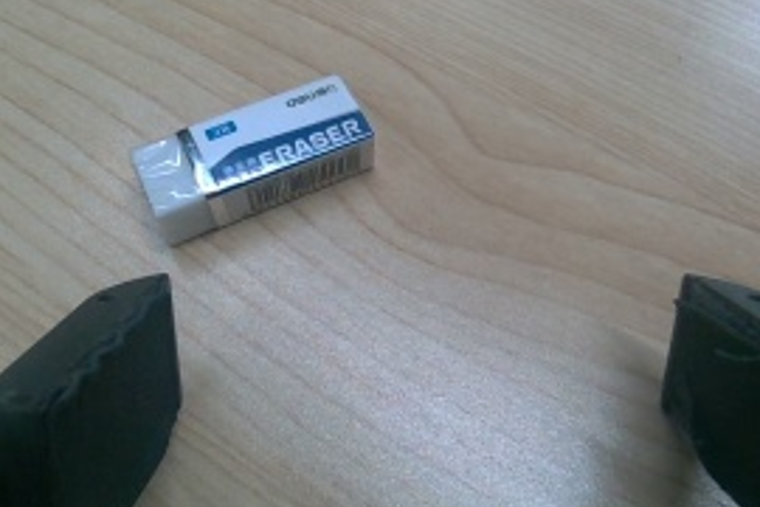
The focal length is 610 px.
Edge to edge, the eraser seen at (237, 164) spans 1.9cm.
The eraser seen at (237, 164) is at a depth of 11.4cm.
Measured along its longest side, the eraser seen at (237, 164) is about 4.4cm.
